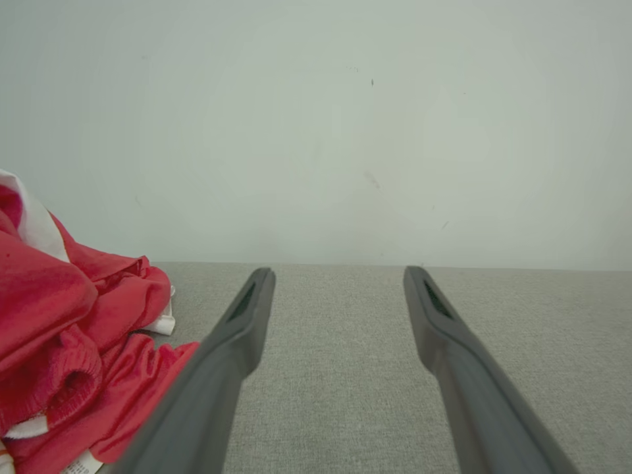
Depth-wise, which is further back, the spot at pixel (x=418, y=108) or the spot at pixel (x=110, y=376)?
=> spot at pixel (x=418, y=108)
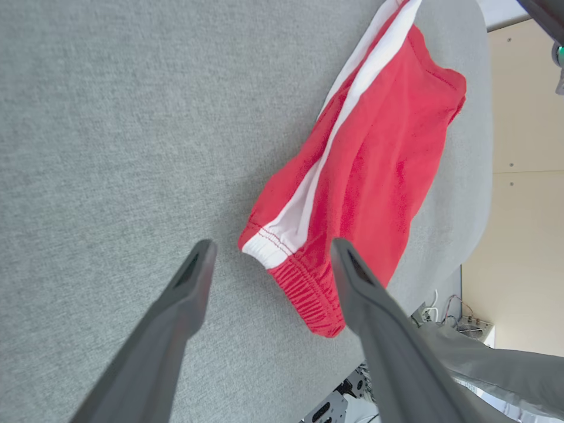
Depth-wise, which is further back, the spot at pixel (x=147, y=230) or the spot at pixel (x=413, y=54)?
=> spot at pixel (x=413, y=54)
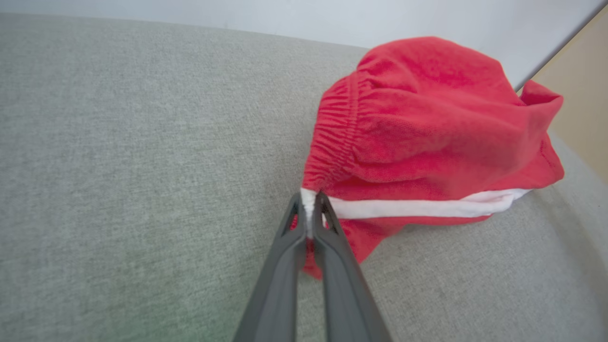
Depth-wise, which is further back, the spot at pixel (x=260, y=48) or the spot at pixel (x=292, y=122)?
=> spot at pixel (x=260, y=48)
